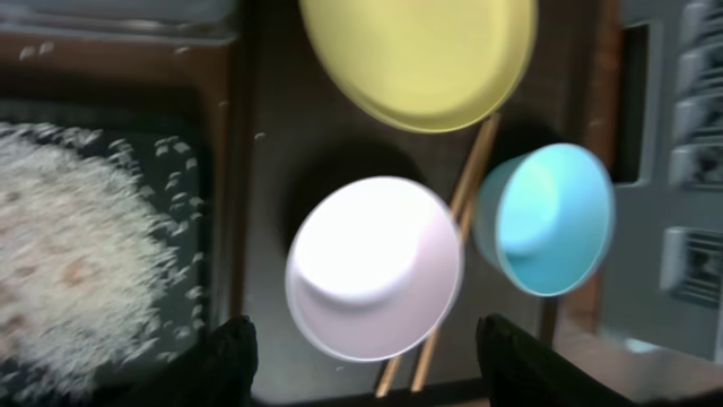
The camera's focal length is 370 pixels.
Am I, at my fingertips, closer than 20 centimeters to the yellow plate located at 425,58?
No
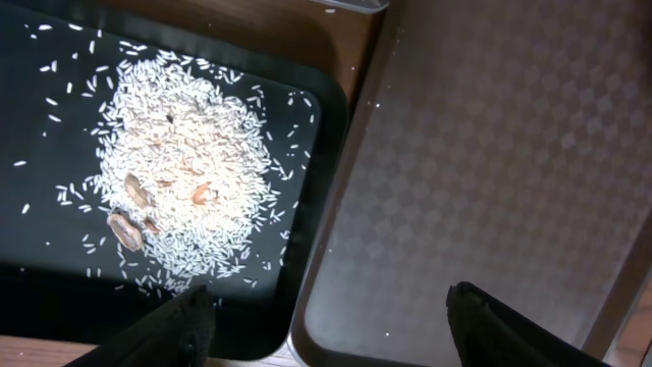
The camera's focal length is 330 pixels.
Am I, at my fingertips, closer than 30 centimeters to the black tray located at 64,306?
Yes
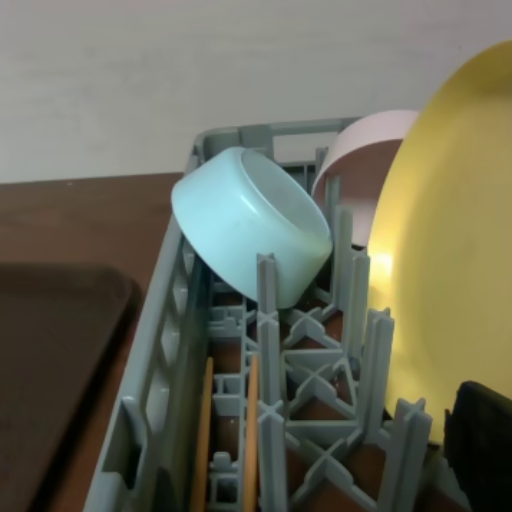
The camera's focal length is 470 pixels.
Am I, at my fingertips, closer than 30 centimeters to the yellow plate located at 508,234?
Yes
